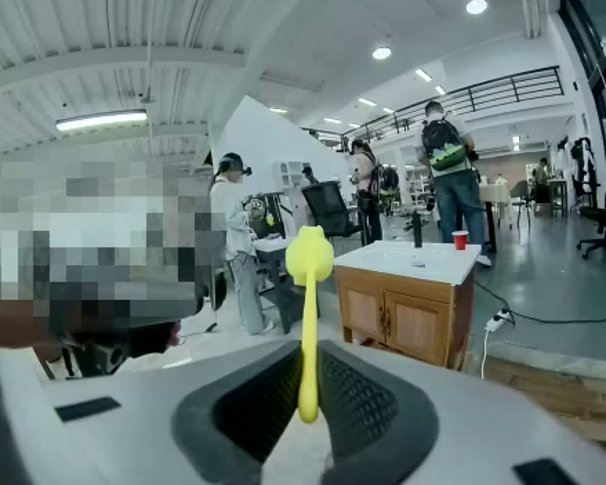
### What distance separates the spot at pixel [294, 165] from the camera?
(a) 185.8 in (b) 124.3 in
a

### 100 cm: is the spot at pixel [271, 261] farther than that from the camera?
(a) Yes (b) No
a

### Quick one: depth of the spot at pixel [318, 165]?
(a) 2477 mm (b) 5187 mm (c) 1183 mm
b

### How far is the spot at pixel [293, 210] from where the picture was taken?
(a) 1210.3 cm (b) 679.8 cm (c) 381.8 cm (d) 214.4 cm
c

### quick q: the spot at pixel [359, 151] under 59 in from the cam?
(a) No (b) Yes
a

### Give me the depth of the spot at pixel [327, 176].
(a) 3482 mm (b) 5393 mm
b

